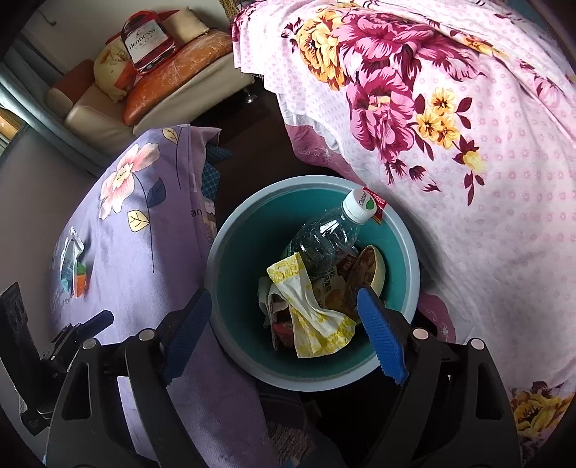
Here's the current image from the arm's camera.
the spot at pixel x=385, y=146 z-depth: 20.4 cm
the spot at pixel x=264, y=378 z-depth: 19.1 cm
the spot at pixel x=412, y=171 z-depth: 19.2 cm
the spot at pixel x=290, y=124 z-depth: 46.5 cm
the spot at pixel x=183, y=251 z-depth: 25.1 cm
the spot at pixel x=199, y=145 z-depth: 37.9 cm
